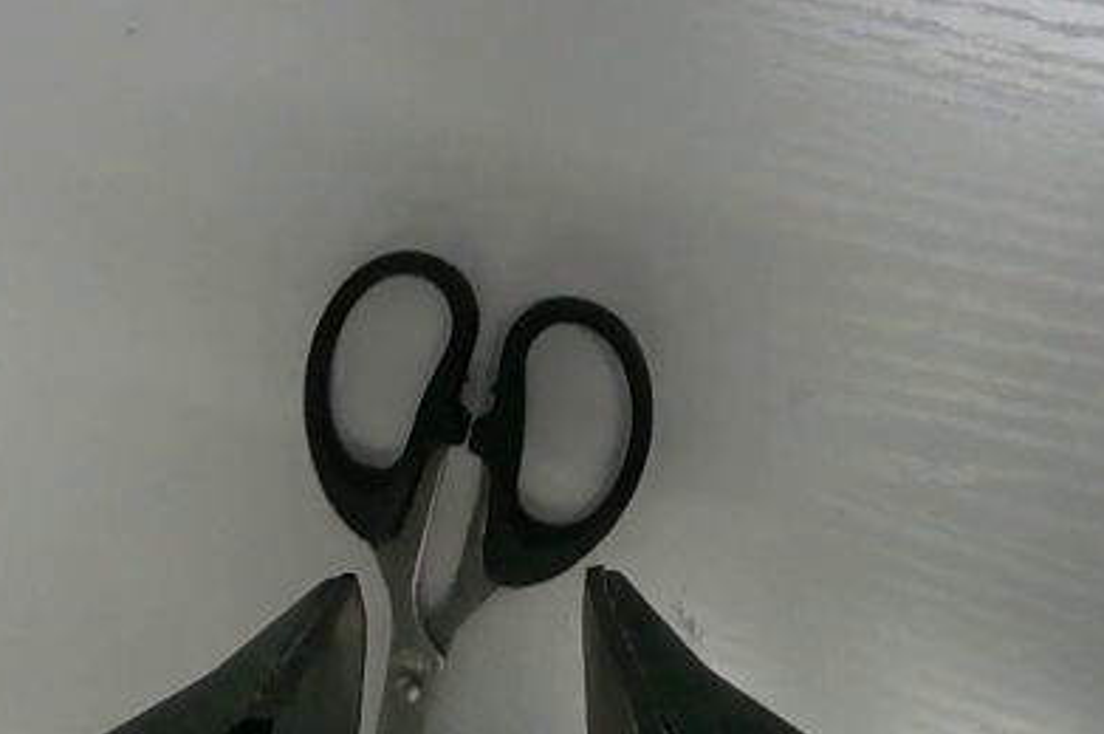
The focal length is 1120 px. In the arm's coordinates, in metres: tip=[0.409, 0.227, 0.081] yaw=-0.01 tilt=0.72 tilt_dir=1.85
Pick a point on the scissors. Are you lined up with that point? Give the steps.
Scissors: at (515, 549)
Spot straight below the gripper: (541, 519)
Offset right in the image ≈ -0.004 m
Offset up in the image ≈ -0.005 m
Image right, in the arm's axes = (cos(yaw), sin(yaw)) = (cos(-0.01), sin(-0.01)) = (1.000, -0.010)
Image up, in the arm's axes = (-sin(yaw), cos(yaw)) = (0.010, 1.000)
Move = offset right * image right + offset up * image up = -0.004 * (1.000, -0.010) + (-0.005) * (0.010, 1.000) = (-0.004, -0.005) m
Goal = tip + move = (0.409, 0.227) + (-0.004, -0.005) = (0.405, 0.222) m
Length of the move = sqrt((-0.004)^2 + (-0.005)^2) = 0.006 m
Lined up (within 0.02 m)? 0.006 < 0.02, so yes
